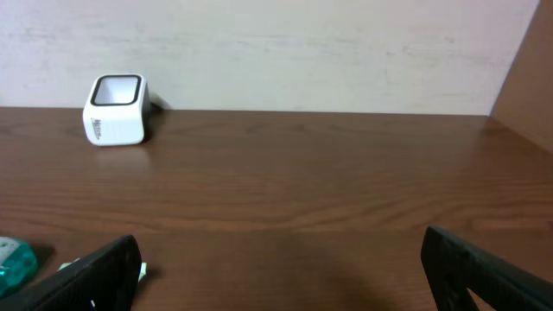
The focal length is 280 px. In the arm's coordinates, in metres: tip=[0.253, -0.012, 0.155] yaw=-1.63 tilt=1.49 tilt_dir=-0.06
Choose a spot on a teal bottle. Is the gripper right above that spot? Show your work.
Teal bottle: at (18, 258)
Spot straight below the gripper: below the image
Offset right in the image ≈ -0.218 m
Offset up in the image ≈ 0.098 m
Image right, in the arm's axes = (cos(yaw), sin(yaw)) = (cos(-1.63), sin(-1.63)) = (-0.059, -0.998)
Image up, in the arm's axes = (-sin(yaw), cos(yaw)) = (0.998, -0.059)
Move = offset right · image right + offset up · image up = -0.218 · (-0.059, -0.998) + 0.098 · (0.998, -0.059) = (0.111, 0.212) m
Goal = tip + move = (0.253, -0.012) + (0.111, 0.212) = (0.364, 0.200) m
Distance to move = √(0.111² + 0.212²) = 0.239 m
Lined up (within 0.02 m)? 0.239 ≥ 0.02, so no
